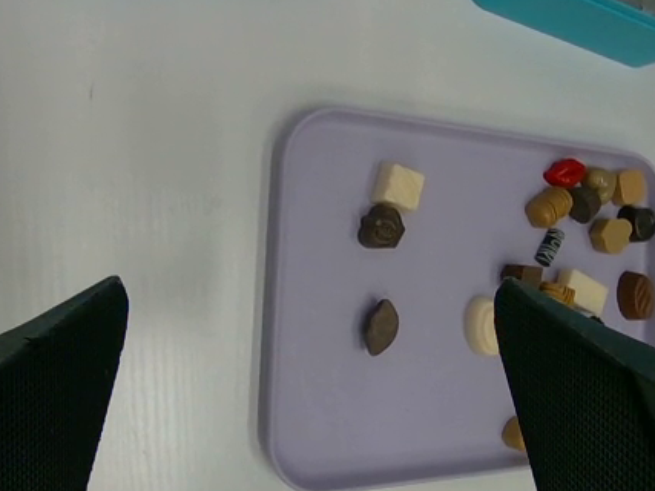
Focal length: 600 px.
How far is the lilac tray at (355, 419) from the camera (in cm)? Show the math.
Actual span ~ 22.3 cm
Opposite edges: (433, 477), (476, 130)
Span in pixels = sqrt((476 - 433)**2 + (477 - 130)**2) = 350 px
Depth = focal length * actual span / span in pixels = 600 * 22.3 / 350 = 38.2 cm
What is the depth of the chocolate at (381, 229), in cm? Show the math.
Actual span ~ 2.5 cm
Opposite edges: (381, 204), (381, 247)
Span in pixels = 247 - 204 = 43 px
Depth = focal length * actual span / span in pixels = 600 * 2.5 / 43 = 34.9 cm
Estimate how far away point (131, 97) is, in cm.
31.2
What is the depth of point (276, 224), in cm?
33.7
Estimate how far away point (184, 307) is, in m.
0.319
